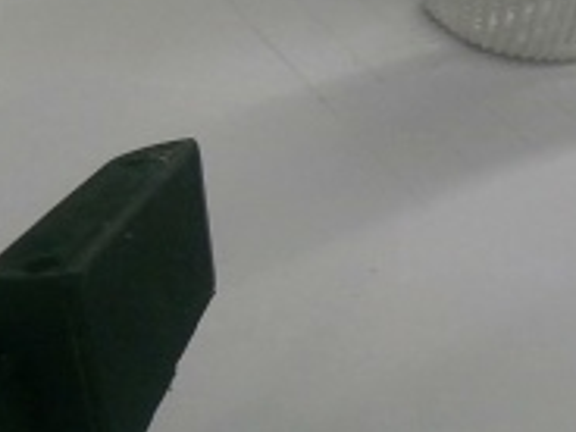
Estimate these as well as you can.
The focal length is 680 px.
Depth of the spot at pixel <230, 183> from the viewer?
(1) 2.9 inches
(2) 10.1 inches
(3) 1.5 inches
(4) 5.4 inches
2

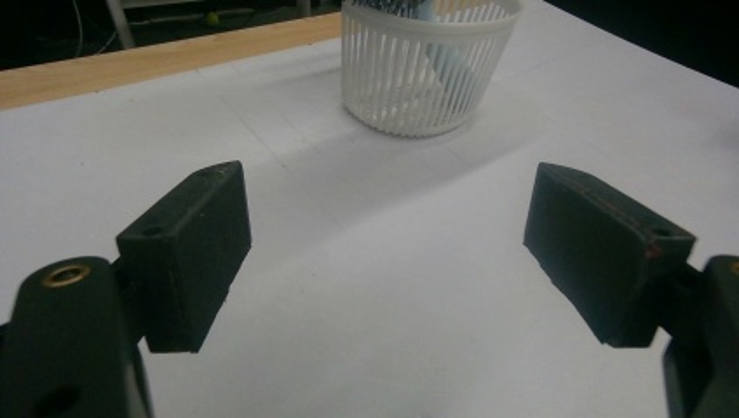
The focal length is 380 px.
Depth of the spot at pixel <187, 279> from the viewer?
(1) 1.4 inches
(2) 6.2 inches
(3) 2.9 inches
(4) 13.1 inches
3

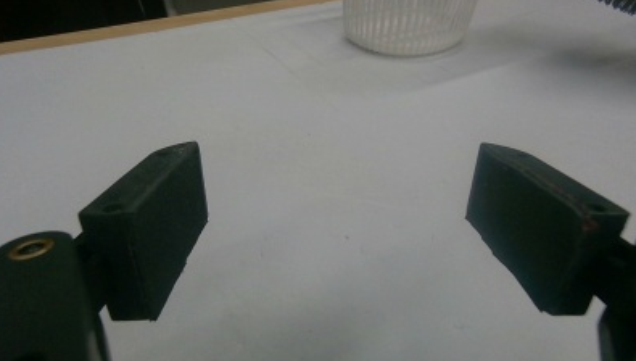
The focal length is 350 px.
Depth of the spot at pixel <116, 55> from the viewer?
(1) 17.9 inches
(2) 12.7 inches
2

